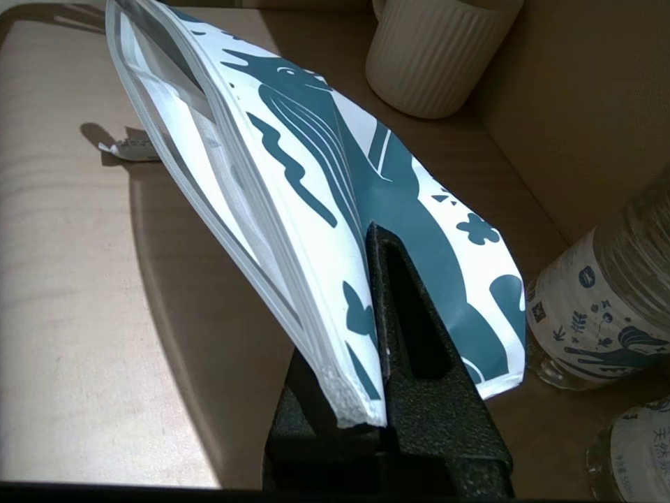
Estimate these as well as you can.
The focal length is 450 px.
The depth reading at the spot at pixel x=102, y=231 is 23.9cm.
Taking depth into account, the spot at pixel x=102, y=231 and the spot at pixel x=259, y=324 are 10.0cm apart.
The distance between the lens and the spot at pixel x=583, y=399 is 25.8cm.
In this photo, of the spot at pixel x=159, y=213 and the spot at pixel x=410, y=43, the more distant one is the spot at pixel x=410, y=43.
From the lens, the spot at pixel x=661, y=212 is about 18.3cm away.
